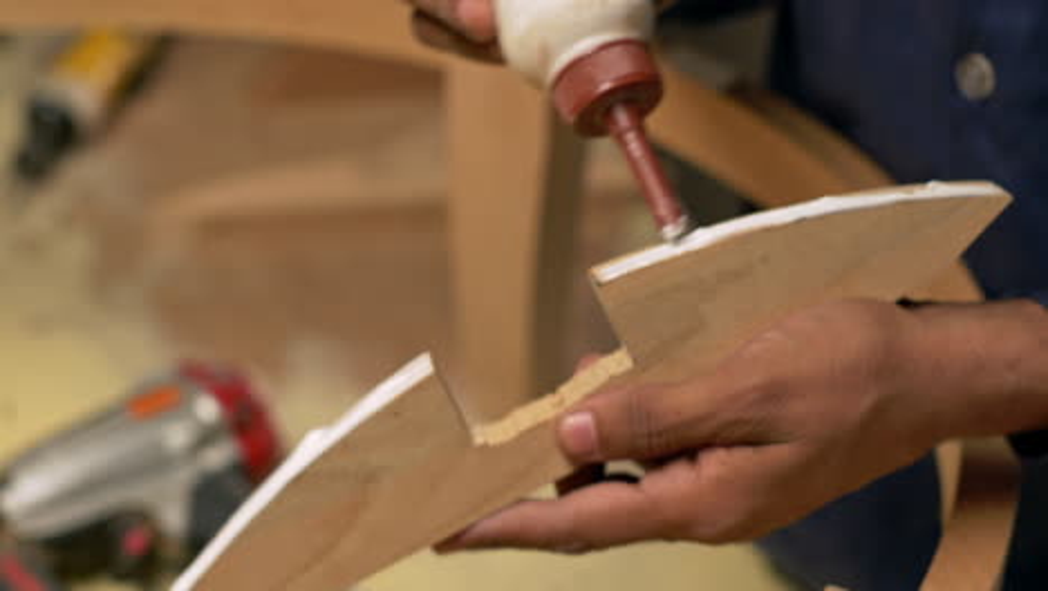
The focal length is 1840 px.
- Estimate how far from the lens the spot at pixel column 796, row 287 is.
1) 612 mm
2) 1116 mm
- 1
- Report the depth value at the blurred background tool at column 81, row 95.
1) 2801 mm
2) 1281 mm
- 2
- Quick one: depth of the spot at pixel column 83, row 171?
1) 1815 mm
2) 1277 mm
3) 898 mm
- 2
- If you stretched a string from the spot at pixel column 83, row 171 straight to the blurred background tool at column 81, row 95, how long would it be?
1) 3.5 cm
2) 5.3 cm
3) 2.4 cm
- 2
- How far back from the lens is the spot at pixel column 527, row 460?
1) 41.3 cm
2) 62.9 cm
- 2
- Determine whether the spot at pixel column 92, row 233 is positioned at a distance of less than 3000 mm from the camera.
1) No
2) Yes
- 2
